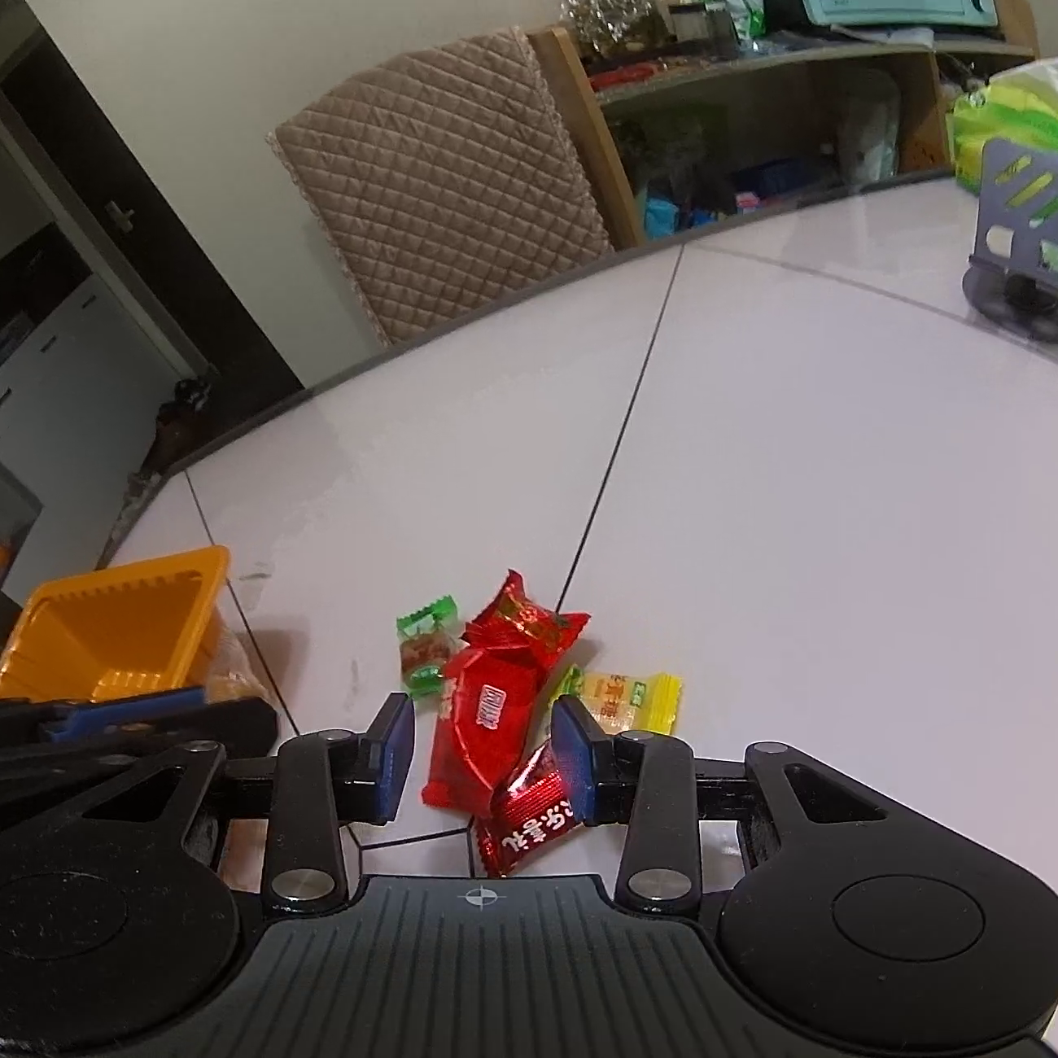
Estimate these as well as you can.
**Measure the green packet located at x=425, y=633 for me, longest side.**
3.6 cm

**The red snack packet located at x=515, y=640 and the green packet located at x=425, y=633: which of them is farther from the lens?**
the green packet

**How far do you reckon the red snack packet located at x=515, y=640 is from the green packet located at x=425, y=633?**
5.1 cm

